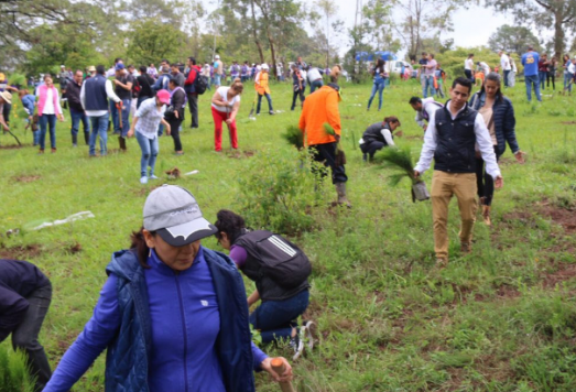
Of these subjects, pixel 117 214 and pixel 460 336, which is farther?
pixel 117 214

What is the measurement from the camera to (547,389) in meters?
3.54

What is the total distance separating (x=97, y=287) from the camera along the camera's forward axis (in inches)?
225

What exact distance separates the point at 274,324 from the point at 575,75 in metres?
19.1

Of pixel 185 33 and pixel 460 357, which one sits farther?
pixel 185 33

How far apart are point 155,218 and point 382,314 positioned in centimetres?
306

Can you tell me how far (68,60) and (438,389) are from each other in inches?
986

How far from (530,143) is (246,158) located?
5752mm

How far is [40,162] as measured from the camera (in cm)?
1218

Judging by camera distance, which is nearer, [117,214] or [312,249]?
[312,249]

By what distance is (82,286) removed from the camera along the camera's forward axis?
583 cm

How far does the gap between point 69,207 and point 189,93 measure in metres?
6.26

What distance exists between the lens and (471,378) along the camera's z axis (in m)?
3.80

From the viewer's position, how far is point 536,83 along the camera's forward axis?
16.3 meters

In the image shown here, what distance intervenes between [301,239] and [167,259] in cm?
439

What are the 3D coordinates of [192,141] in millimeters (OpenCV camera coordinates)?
(-2336, -1335, 13223)

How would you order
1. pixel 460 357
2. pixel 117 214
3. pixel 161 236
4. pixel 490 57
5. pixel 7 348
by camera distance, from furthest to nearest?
pixel 490 57
pixel 117 214
pixel 460 357
pixel 7 348
pixel 161 236

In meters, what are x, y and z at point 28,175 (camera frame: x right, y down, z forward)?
(-5.36, -0.43, 11.32)

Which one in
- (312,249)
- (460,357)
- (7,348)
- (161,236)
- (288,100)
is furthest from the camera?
(288,100)

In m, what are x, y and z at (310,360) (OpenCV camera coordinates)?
(0.18, 1.30, 4.28)

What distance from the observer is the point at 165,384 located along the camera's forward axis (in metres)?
2.25

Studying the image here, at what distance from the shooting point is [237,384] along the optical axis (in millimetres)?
2378

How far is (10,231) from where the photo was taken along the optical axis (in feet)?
24.6
